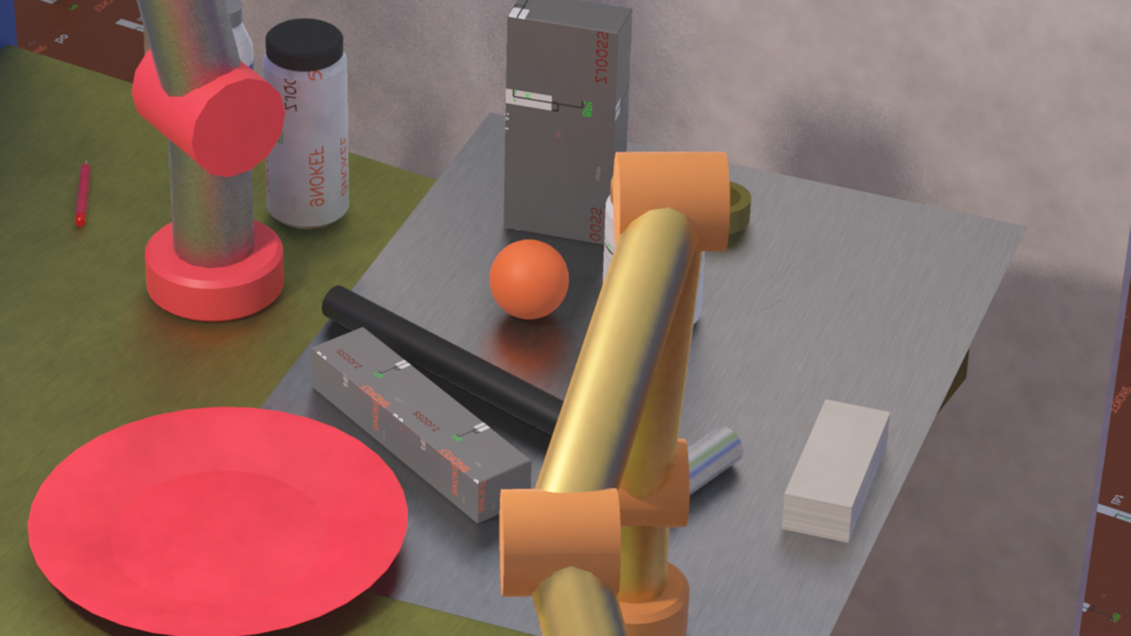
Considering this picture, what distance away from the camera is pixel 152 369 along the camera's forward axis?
232.8 centimetres

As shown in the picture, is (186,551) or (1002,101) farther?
(1002,101)

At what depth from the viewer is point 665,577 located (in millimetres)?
2077

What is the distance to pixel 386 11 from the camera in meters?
2.91

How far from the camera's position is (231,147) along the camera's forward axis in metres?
2.31

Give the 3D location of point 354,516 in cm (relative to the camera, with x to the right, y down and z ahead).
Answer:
(-13.8, 12.9, 217.8)

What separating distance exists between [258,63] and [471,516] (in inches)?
36.34

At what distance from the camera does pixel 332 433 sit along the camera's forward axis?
7.344 feet

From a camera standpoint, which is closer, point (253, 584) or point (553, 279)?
point (253, 584)

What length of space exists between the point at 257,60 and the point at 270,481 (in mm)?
871

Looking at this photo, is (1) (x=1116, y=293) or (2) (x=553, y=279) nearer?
(2) (x=553, y=279)

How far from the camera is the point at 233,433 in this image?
2244 mm

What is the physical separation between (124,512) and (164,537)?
3.9 cm

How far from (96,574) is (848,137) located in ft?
2.85

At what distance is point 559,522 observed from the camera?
5.465 feet

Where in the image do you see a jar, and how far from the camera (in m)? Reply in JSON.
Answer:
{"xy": [308, 123], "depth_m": 2.425}

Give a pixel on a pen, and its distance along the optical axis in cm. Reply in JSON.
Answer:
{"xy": [82, 194], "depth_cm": 250.0}

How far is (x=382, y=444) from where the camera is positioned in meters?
2.26

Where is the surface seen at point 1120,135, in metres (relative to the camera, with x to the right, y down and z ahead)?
(0.433, -0.143, 2.604)
